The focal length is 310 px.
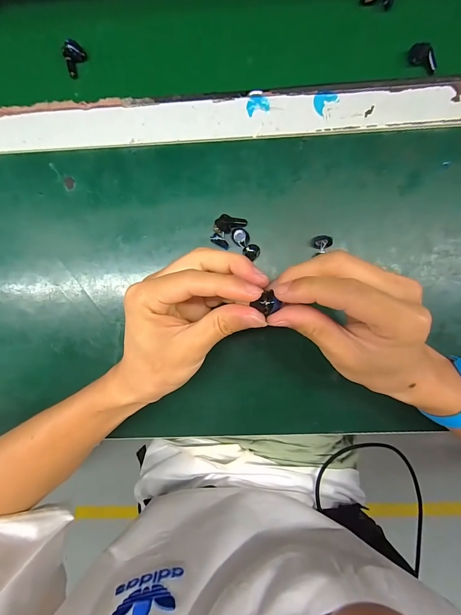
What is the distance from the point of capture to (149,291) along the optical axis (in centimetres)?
20.0

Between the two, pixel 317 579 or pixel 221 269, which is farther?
pixel 317 579

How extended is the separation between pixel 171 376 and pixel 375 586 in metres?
0.232

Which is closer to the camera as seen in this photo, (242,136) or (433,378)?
(433,378)

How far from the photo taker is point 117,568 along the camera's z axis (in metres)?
0.270

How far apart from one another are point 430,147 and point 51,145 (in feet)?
1.245

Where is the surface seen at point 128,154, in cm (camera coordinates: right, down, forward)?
(-10.4, -15.5, 31.4)

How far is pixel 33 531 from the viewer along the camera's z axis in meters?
0.274

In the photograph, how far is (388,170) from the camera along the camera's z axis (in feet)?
0.993

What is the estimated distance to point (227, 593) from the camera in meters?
0.240

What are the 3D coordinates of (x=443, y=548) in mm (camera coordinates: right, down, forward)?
(318, 359, 461)

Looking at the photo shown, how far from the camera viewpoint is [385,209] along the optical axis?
302mm

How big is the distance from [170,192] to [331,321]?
0.689 feet

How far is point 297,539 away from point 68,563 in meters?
0.219

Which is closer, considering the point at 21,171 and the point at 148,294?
the point at 148,294

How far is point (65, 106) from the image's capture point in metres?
0.316

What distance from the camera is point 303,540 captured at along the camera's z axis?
31.1 cm

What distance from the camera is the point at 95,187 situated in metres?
0.315

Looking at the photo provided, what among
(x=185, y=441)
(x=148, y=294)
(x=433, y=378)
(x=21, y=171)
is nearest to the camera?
(x=148, y=294)

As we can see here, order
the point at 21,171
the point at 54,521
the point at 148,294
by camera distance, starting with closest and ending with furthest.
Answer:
the point at 148,294 → the point at 54,521 → the point at 21,171

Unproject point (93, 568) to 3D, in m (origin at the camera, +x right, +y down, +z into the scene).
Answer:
(-0.118, 0.225, 0.267)

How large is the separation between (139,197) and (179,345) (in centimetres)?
18.2

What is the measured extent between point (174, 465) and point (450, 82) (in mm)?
563
